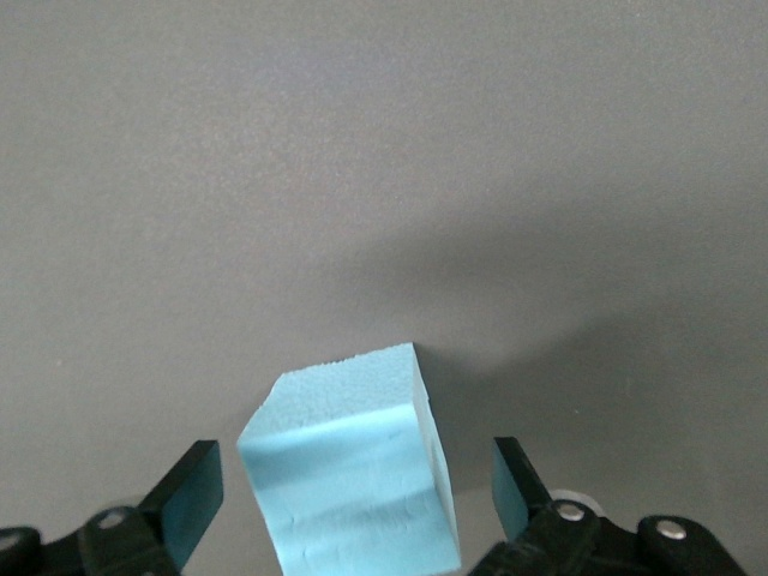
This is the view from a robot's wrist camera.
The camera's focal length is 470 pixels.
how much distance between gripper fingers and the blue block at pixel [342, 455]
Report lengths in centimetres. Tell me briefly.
The blue block at pixel [342, 455] is 3.6 cm away.
